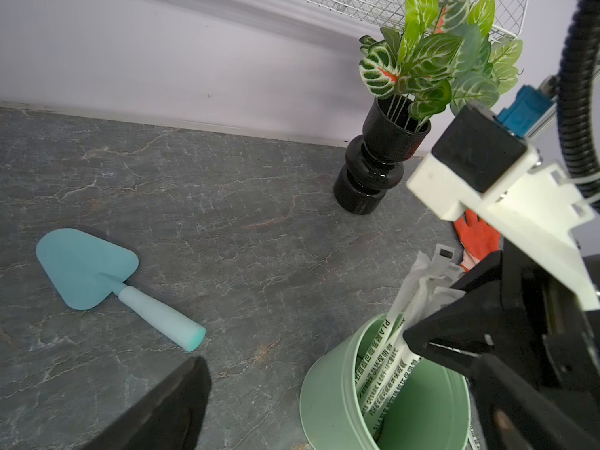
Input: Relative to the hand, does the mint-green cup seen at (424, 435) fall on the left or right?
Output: right
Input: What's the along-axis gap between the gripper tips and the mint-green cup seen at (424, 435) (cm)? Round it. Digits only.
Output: 7
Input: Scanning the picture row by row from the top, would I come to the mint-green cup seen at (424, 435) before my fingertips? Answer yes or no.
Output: no
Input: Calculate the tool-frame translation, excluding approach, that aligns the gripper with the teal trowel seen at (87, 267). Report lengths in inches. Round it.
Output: 11 left and 4 down
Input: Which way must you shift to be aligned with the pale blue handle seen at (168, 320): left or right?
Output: left
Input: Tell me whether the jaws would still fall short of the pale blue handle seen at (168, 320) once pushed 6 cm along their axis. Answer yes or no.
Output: yes
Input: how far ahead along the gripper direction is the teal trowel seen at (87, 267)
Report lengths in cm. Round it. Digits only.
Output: 19
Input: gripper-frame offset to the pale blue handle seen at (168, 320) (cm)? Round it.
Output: 18 left, 13 down and 15 forward
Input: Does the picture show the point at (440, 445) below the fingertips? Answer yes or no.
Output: yes
